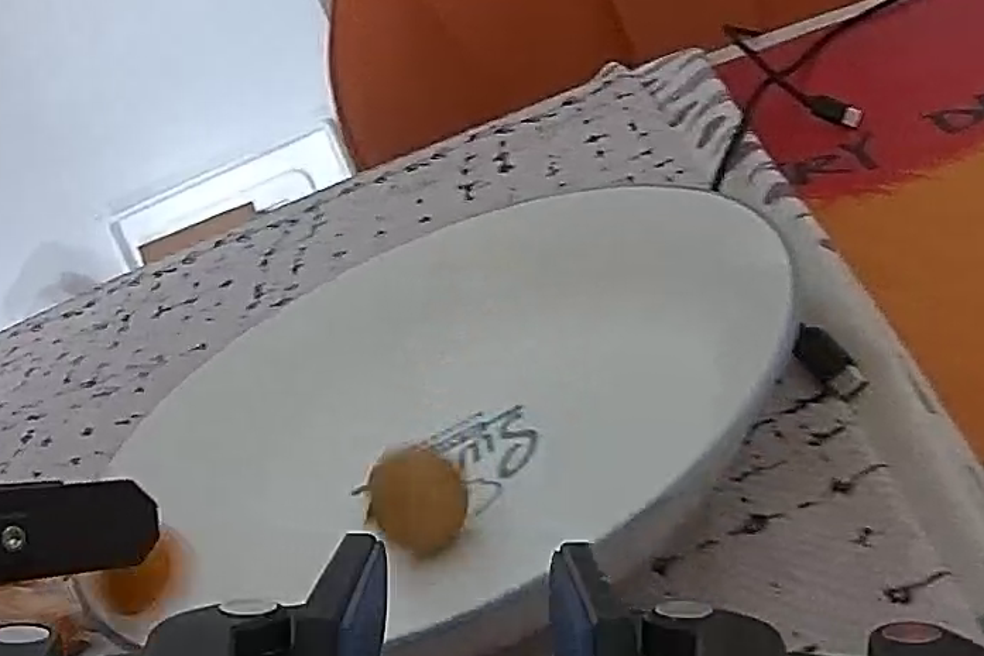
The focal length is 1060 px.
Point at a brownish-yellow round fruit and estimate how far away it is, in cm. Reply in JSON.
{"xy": [418, 497], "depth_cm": 25.6}
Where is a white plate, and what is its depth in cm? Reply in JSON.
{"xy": [590, 350], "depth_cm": 31.1}
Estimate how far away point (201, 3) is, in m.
1.749
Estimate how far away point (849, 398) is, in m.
0.250
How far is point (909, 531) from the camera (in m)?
0.201
